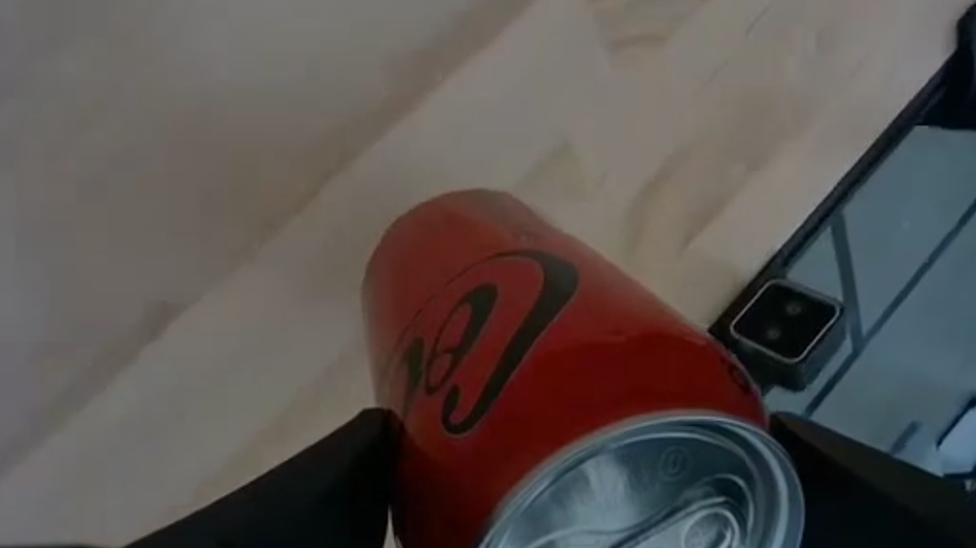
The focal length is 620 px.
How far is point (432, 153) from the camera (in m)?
0.222
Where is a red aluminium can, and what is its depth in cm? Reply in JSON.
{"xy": [533, 400], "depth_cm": 8.2}
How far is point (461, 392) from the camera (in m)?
0.089
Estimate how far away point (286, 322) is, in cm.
21.7
